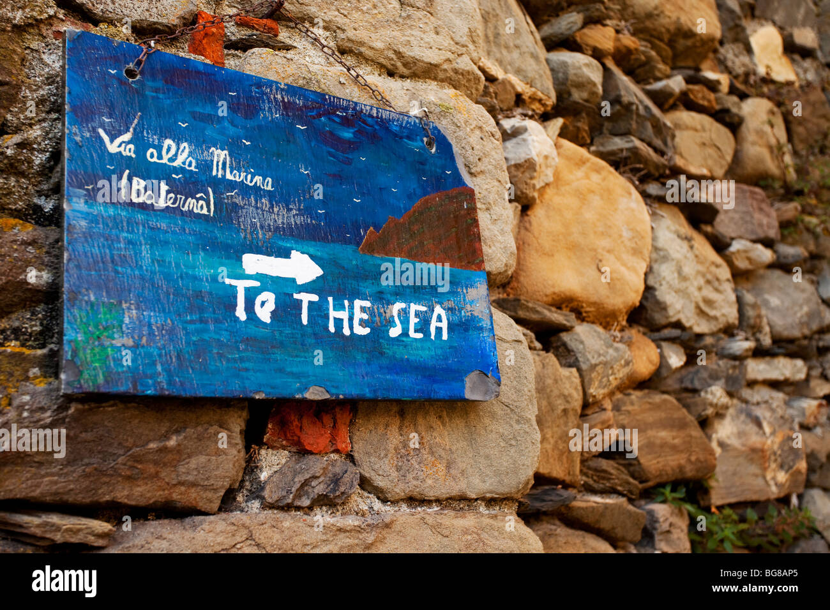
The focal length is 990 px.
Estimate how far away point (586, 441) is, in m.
1.252
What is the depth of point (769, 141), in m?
1.780
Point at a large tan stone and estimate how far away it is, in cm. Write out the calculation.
Location: (332, 533)
Opposite edges: (113, 537), (531, 533)
Size in pixels = √((531 - 113)² + (537 - 533)²) = 418 px
Physical size ≈ 38.6 cm
Distance = focal length × physical size / size in pixels = 990 × 38.6 / 418 = 91.4 cm
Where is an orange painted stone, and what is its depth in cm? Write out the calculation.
Location: (309, 427)
Opposite edges: (267, 428), (348, 427)
Size in pixels = √((348 - 267)² + (428 - 427)²) = 81 px
Physical size ≈ 7.6 cm
Distance = focal length × physical size / size in pixels = 990 × 7.6 / 81 = 92.9 cm
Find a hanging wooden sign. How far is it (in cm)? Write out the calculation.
Location: (262, 240)
Opposite edges: (66, 168), (490, 327)
Size in pixels = √((490 - 66)² + (327 - 168)²) = 453 px
Physical size ≈ 40.9 cm
Distance = focal length × physical size / size in pixels = 990 × 40.9 / 453 = 89.4 cm
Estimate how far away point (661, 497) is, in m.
1.343
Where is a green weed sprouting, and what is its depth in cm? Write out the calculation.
Location: (739, 524)
Opposite edges: (654, 499), (810, 535)
Size in pixels = √((810 - 654)² + (535 - 499)²) = 160 px
Physical size ≈ 23.3 cm
Distance = focal length × physical size / size in pixels = 990 × 23.3 / 160 = 144.2 cm
